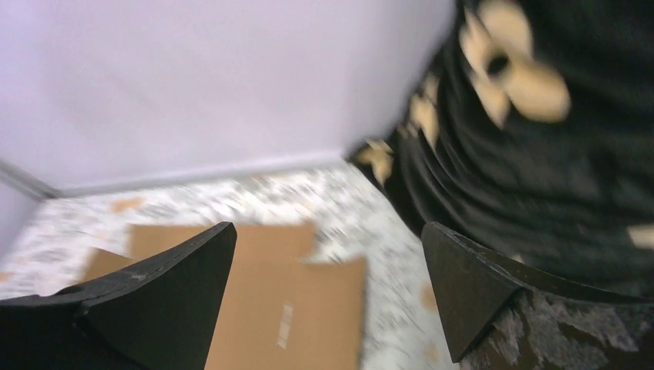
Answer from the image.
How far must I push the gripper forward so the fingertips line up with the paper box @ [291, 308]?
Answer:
89 millimeters.
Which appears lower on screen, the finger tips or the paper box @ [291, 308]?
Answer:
The paper box @ [291, 308].
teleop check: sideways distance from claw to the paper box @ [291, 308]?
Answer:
Left 53 millimeters.
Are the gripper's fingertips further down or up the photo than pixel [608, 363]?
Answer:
Up.
